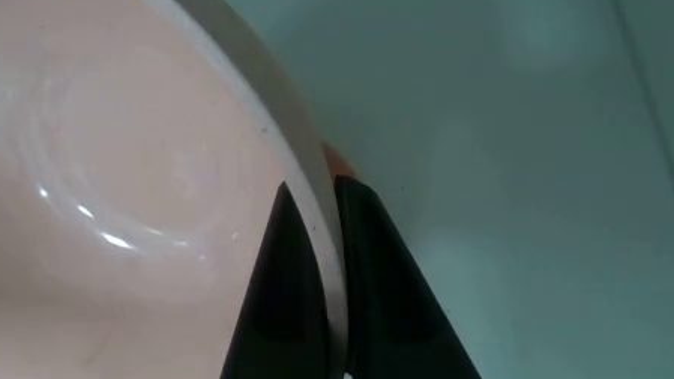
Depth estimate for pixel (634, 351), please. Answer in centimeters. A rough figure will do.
16 centimeters.
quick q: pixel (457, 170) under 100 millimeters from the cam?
No.
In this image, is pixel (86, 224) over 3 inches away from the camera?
Yes.
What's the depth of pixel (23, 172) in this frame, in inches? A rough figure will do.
6 inches.
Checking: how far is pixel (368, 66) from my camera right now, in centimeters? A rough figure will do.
27 centimeters.
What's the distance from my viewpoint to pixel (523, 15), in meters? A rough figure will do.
0.28 meters.
